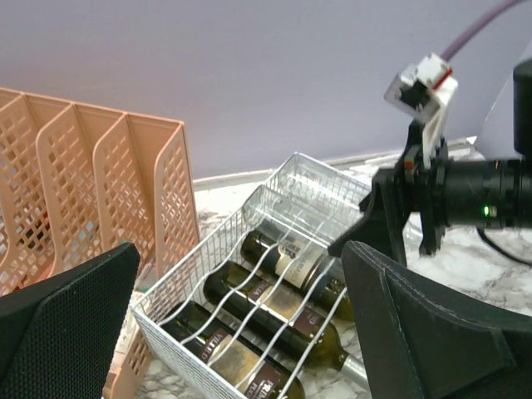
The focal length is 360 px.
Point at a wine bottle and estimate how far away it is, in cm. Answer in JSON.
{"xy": [302, 273], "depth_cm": 54.0}
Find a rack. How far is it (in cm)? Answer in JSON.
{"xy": [69, 169], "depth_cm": 50.3}
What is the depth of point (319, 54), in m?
0.66
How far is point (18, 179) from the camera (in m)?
0.52
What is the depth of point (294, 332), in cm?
47.7
